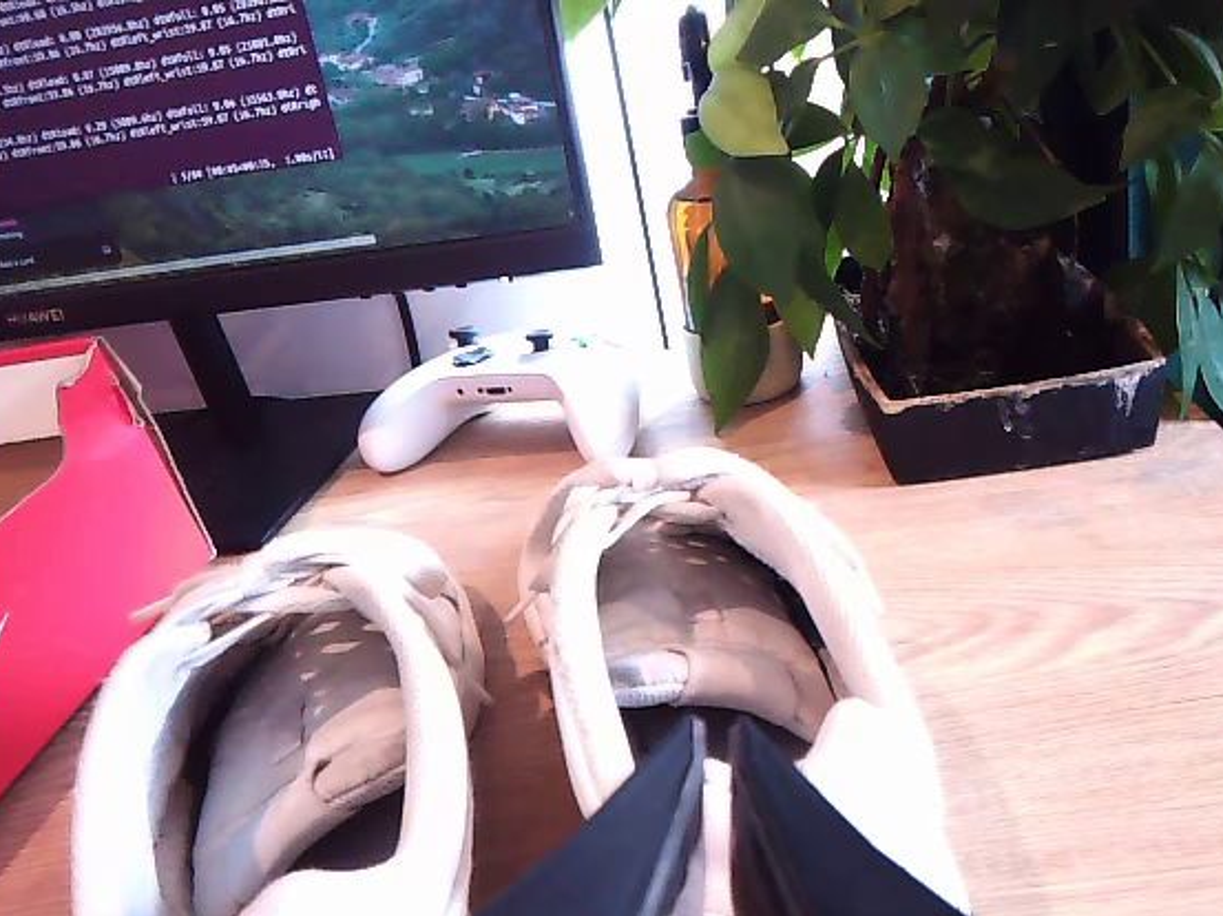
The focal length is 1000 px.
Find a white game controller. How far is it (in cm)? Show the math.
Position in the image: (498, 388)
Opposite edges: (371, 406), (638, 388)
Size in the image = √((638 − 371)² + (406 − 388)²) = 268 px
Real size ≈ 14.9 cm
Distance from the camera = focal length × real size ÷ size in the image = 1000 × 14.9 ÷ 268 = 55.6 cm
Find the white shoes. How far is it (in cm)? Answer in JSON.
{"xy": [290, 733], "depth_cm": 27.7}
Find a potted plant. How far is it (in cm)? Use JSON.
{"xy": [996, 332], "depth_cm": 49.7}
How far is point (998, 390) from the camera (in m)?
0.423
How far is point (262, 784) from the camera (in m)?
0.270
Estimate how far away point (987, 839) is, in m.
0.277
